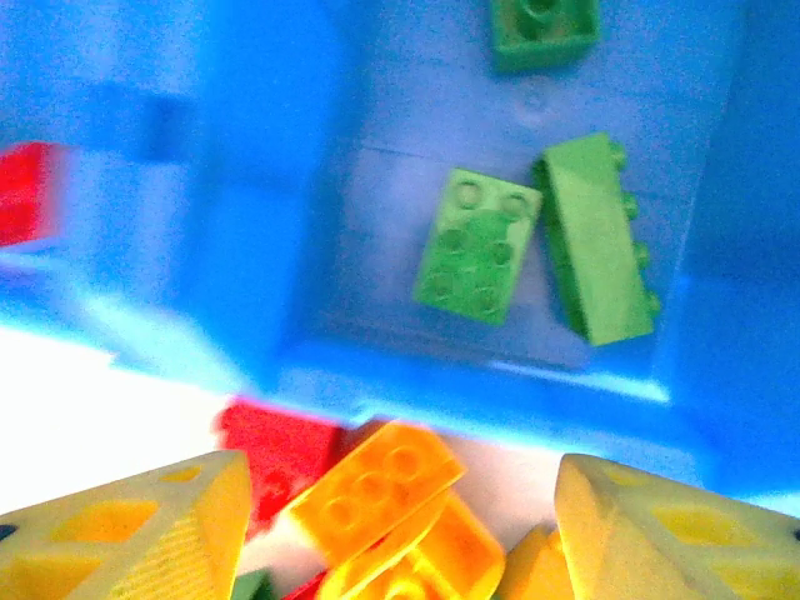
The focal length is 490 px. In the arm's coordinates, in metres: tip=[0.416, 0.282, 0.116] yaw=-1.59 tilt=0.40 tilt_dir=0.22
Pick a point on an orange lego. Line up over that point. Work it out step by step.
Orange lego: at (368, 485)
Spot straight below the gripper: (419, 406)
Error right in the picture ≈ -0.021 m
Error up in the picture ≈ -0.041 m
Picture right, in the arm's axes = (cos(yaw), sin(yaw)) = (cos(-1.59), sin(-1.59)) = (-0.019, -1.000)
Picture up, in the arm's axes = (-sin(yaw), cos(yaw)) = (1.000, -0.019)
Move = error right × picture right + error up × picture up = -0.021 × (-0.019, -1.000) + (-0.041) × (1.000, -0.019) = (-0.041, 0.022) m
Target = tip + move = (0.416, 0.282) + (-0.041, 0.022) = (0.375, 0.304) m
Length of the move = √((-0.041)² + 0.022²) = 0.047 m
Lined up before the move (within 0.02 m)? 0.047 ≥ 0.02, so no
